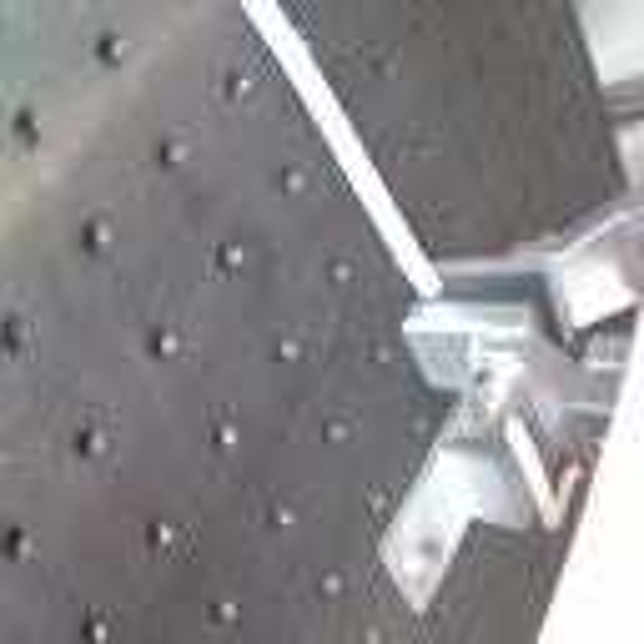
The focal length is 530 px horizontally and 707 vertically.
- Depth difference? the spot at pixel 198,475 vs. the spot at pixel 17,223.
A) 4.8cm
B) 2.5cm
C) 9.2cm
- B) 2.5cm
- Depth difference? the spot at pixel 515,183 vs. the spot at pixel 88,249.
A) 9.7cm
B) 5.3cm
C) 2.9cm
D) 17.8cm
- A) 9.7cm
- Depth difference? the spot at pixel 399,621 vs. the spot at pixel 133,490.
A) 3.0cm
B) 5.1cm
- B) 5.1cm
- Taking depth into account, what's the distance between the spot at pixel 17,223 and the spot at pixel 515,183?
A) 18.6cm
B) 28.1cm
C) 42.5cm
D) 64.4cm
- A) 18.6cm
- Depth estimate for the spot at pixel 42,480, please.
A) 10.5cm
B) 5.8cm
- A) 10.5cm
